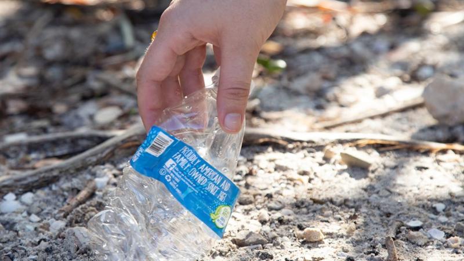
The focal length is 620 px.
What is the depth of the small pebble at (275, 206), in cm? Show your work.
Edge pixels: (267, 205), (284, 206)
True size ~ 6.1 cm
Size in the image = sqrt((284 - 267)**2 + (206 - 205)**2) = 17 px
Depth = focal length * true size / size in the image = 620 * 6.1 / 17 = 222.5 cm
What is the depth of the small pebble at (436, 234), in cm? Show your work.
Edge pixels: (427, 230), (444, 236)
True size ~ 5.9 cm
Size in the image = sqrt((444 - 427)**2 + (236 - 230)**2) = 18 px
Depth = focal length * true size / size in the image = 620 * 5.9 / 18 = 203.2 cm
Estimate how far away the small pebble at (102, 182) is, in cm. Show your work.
Edge pixels: (94, 179), (109, 179)
True size ~ 5.9 cm
Size in the image = 109 - 94 = 15 px
Depth = focal length * true size / size in the image = 620 * 5.9 / 15 = 243.9 cm
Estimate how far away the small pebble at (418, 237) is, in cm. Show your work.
Edge pixels: (406, 233), (428, 241)
True size ~ 7.6 cm
Size in the image = sqrt((428 - 406)**2 + (241 - 233)**2) = 23 px
Depth = focal length * true size / size in the image = 620 * 7.6 / 23 = 204.9 cm
